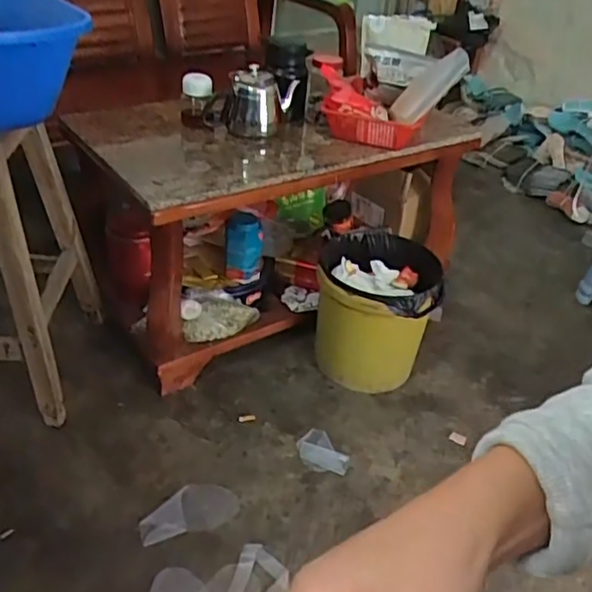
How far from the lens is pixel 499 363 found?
1451 millimetres

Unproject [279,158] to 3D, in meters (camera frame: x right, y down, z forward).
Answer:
(-0.037, -0.305, 1.373)

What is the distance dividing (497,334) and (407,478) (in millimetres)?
562

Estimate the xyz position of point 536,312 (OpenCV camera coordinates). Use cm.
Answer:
(64.4, 4.5, 165.6)

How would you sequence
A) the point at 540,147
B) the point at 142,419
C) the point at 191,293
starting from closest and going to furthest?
1. the point at 142,419
2. the point at 191,293
3. the point at 540,147

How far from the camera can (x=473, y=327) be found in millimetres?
1619

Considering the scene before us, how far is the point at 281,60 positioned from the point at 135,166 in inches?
19.12

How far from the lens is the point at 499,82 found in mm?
2503

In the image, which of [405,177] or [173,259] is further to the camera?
[405,177]

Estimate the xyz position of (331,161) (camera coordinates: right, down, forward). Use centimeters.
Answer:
(7.3, -27.7, 127.6)

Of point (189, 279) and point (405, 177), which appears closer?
point (189, 279)

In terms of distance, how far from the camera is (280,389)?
4.617 feet

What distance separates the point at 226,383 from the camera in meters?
1.354

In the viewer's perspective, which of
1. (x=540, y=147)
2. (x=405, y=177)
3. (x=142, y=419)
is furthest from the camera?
(x=540, y=147)

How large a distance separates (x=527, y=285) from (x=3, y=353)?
1.356 metres

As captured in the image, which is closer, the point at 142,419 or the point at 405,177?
the point at 142,419

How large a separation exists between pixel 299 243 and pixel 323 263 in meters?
0.206

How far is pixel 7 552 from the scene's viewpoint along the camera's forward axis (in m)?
0.993

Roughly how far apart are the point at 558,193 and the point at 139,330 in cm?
151.2

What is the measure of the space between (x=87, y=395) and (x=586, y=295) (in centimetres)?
125.3

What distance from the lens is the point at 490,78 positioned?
248.5 centimetres

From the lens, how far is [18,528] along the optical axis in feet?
3.477

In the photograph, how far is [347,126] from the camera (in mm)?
1375
